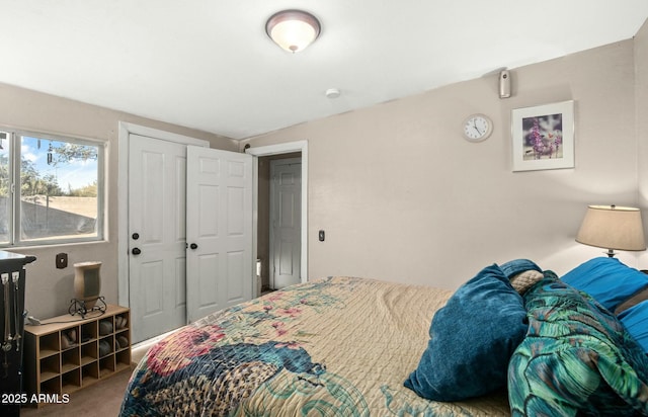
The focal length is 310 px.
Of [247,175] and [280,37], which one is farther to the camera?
[247,175]

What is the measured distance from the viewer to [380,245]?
304cm

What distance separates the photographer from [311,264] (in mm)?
3439

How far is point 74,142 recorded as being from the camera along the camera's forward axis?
2.54m

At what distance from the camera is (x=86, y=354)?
2355 millimetres

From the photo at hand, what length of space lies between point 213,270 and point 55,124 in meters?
1.88

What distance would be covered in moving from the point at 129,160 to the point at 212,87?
3.50ft

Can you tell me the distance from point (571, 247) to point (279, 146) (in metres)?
2.85

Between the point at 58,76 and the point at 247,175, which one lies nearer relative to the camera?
the point at 58,76

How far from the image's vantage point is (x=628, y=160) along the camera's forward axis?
210 cm

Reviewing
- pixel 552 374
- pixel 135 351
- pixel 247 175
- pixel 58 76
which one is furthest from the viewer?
pixel 247 175

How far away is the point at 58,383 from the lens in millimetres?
2115

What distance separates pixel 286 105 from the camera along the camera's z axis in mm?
2977

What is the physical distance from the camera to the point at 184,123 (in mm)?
3229

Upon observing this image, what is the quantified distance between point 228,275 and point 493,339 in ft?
10.4

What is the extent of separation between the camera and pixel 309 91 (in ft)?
8.87

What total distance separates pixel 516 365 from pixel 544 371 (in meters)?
0.08

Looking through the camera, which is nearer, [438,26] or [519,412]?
[519,412]

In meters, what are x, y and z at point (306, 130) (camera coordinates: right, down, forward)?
(-0.20, -0.87, 3.46)

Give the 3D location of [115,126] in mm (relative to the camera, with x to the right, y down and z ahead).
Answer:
(-1824, -723, 2732)

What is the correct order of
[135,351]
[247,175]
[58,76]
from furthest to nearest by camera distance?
[247,175] > [135,351] > [58,76]

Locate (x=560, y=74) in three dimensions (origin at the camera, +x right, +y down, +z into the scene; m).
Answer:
(1.74, -0.99, 2.30)

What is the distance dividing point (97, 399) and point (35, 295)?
0.89 meters
